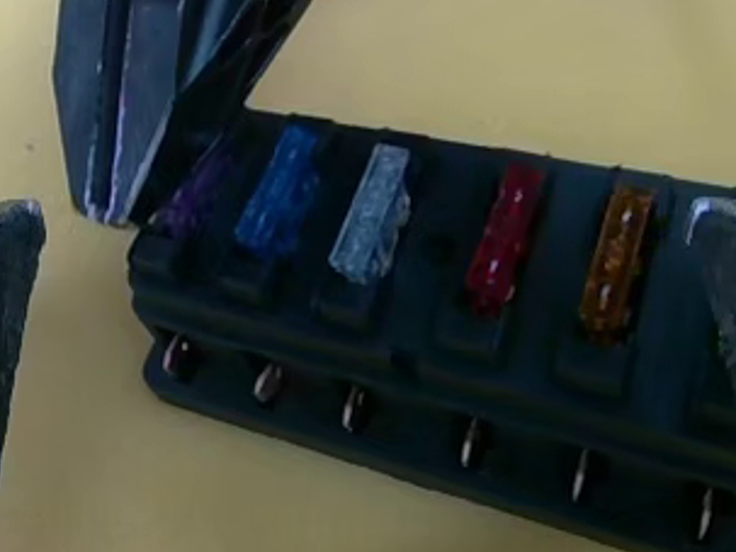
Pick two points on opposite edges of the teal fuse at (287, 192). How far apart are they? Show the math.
Actual size ≈ 2.1 cm
Opposite edges: (255, 258), (317, 134)
Apparent size = √((317 − 255)² + (258 − 134)²) = 139 px
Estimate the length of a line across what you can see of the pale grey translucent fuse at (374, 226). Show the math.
Actual size ≈ 2.1 cm
Opposite edges: (352, 281), (405, 151)
Apparent size = √((405 − 352)² + (281 − 151)²) = 140 px
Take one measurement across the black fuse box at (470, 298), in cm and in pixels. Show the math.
Actual size ≈ 4.8 cm
Opposite edges: (437, 487), (496, 151)
Apparent size = √((496 − 437)² + (487 − 151)²) = 341 px
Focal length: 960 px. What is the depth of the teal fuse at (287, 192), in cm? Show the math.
Distance from the camera = focal length × actual size / apparent size = 960 × 2.1 / 139 = 14.5 cm
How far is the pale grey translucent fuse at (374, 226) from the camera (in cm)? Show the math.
Distance from the camera = focal length × actual size / apparent size = 960 × 2.1 / 140 = 14.4 cm
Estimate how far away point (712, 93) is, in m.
0.17
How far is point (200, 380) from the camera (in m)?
0.15
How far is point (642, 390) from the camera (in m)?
0.12
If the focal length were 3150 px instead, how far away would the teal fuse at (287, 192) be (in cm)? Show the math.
Distance from the camera = focal length × actual size / apparent size = 3150 × 2.1 / 139 = 47.6 cm
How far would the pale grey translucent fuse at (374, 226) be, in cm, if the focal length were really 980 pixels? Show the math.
Distance from the camera = focal length × actual size / apparent size = 980 × 2.1 / 140 = 14.7 cm
